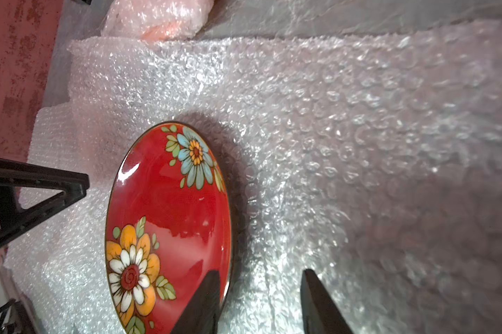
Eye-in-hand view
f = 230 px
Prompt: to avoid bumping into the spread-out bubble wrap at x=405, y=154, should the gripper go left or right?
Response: Left.

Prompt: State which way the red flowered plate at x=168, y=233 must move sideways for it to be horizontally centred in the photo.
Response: Right.

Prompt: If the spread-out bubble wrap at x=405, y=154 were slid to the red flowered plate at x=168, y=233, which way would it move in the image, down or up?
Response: Down.

